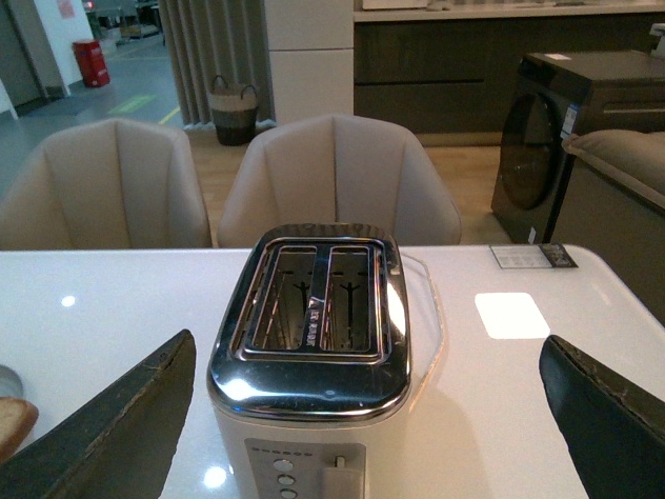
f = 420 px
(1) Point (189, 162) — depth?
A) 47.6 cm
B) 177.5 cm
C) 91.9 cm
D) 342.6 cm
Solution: C) 91.9 cm
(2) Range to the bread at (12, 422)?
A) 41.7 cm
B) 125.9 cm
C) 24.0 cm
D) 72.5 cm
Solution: A) 41.7 cm
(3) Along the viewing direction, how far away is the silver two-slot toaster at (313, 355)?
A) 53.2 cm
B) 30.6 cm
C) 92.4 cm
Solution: B) 30.6 cm
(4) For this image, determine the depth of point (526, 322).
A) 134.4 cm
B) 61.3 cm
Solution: B) 61.3 cm
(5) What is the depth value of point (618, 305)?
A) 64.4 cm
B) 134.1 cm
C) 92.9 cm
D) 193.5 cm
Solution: A) 64.4 cm
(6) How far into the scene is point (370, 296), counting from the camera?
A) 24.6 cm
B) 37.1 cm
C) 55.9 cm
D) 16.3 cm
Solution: B) 37.1 cm
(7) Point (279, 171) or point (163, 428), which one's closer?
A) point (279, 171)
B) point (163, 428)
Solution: B) point (163, 428)
